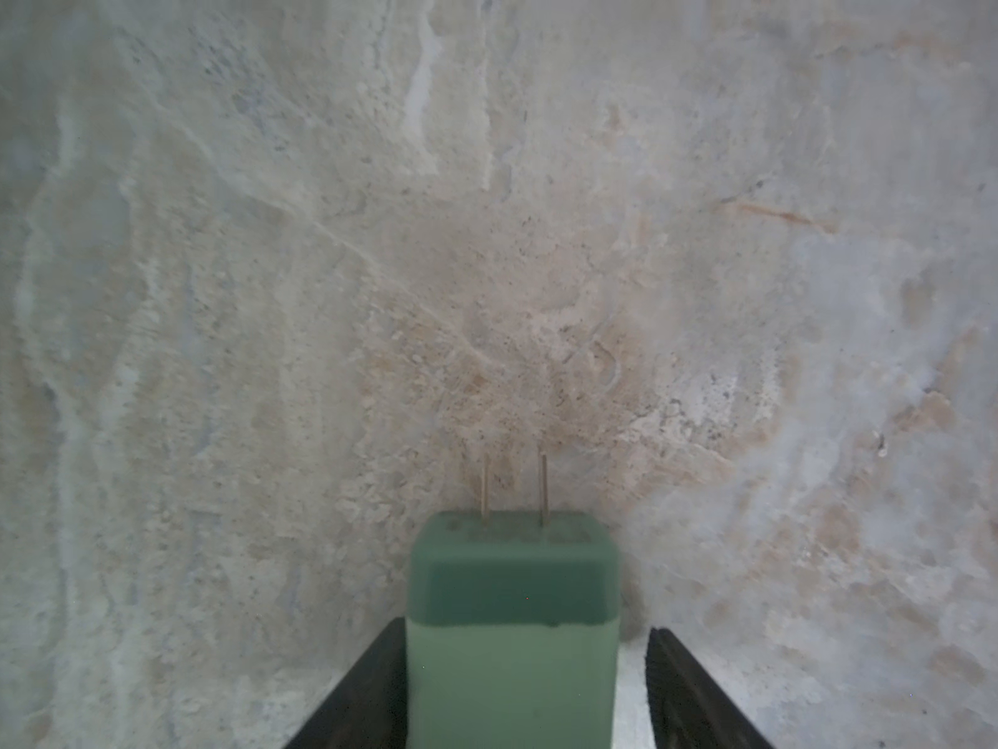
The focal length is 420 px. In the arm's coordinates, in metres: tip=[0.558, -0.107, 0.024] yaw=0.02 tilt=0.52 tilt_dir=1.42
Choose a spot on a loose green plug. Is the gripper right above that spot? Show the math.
Loose green plug: at (513, 570)
Where the gripper would land: (535, 629)
Error right in the image ≈ -0.006 m
Error up in the image ≈ 0.019 m
Image right, in the arm's axes = (cos(yaw), sin(yaw)) = (cos(0.02), sin(0.02)) = (1.000, 0.020)
Image up, in the arm's axes = (-sin(yaw), cos(yaw)) = (-0.020, 1.000)
Move = error right × image right + error up × image up = -0.006 × (1.000, 0.020) + 0.019 × (-0.020, 1.000) = (-0.006, 0.019) m
Goal = tip + move = (0.558, -0.107) + (-0.006, 0.019) = (0.552, -0.088) m
Distance to move = √((-0.006)² + 0.019²) = 0.01992 m
Lined up (within 0.02 m)? 0.01992 < 0.02, so yes
